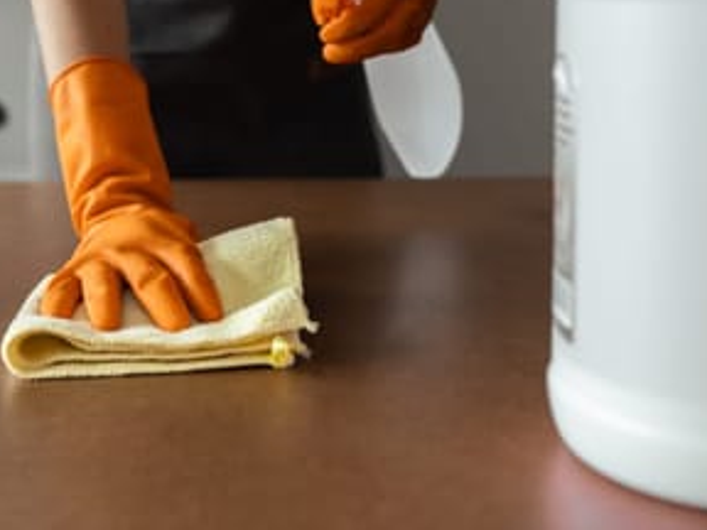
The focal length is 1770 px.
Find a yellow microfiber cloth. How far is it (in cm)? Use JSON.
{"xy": [195, 347], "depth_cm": 110.2}
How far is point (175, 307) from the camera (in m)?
1.145
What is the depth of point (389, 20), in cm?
142.6
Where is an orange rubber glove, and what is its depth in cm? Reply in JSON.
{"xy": [121, 207], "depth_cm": 132.5}
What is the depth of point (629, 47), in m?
0.911
